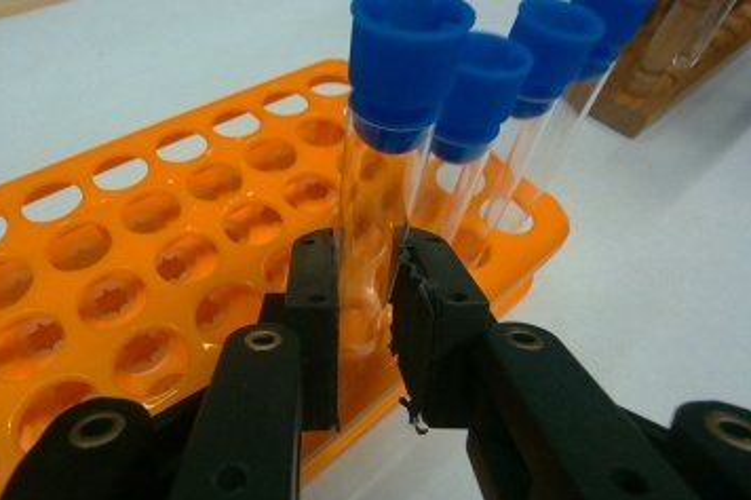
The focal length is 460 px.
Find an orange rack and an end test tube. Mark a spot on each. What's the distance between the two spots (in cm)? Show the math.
Orange rack: pixel (70, 287), depth ≈ 12.6 cm
End test tube: pixel (494, 62), depth ≈ 6.8 cm
Gap in the image plane ≈ 10.3 cm
Depth gap = 12.6 - 6.8 = 5.8 cm
Total distance = √(gap in the image plane² + depth gap²) = √(10.3² + 5.8²) = 11.8 cm
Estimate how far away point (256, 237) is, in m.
0.144
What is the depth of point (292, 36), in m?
0.305
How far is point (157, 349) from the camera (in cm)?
12.2
